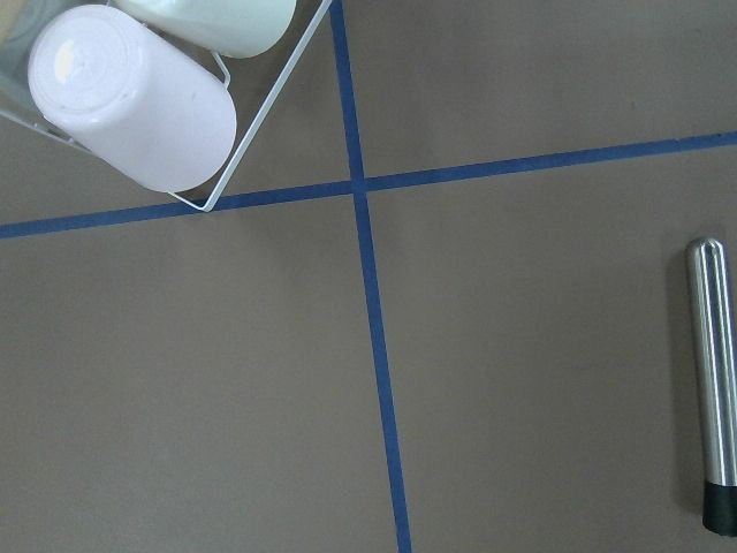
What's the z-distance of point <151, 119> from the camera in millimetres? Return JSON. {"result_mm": 244}
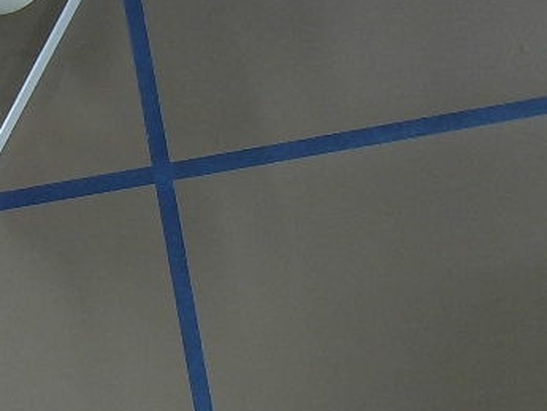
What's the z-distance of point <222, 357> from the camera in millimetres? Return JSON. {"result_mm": 398}
